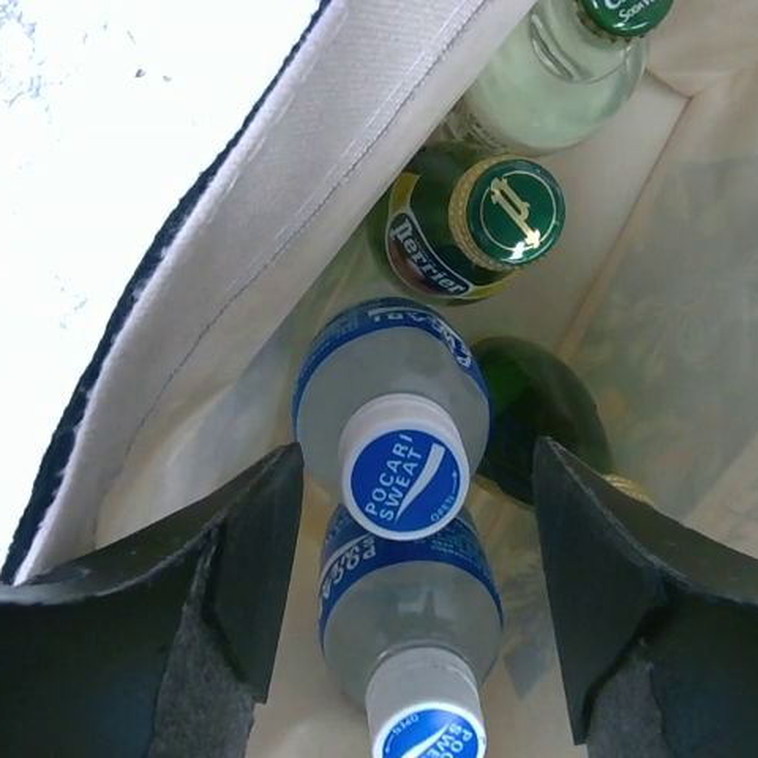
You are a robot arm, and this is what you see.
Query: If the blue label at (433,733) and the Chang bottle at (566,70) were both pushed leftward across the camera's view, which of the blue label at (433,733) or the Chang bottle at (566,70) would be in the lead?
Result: The blue label
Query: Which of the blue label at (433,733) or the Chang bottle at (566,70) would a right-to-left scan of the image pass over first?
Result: The Chang bottle
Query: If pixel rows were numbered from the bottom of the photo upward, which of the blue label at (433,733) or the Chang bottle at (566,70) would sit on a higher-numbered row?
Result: The Chang bottle
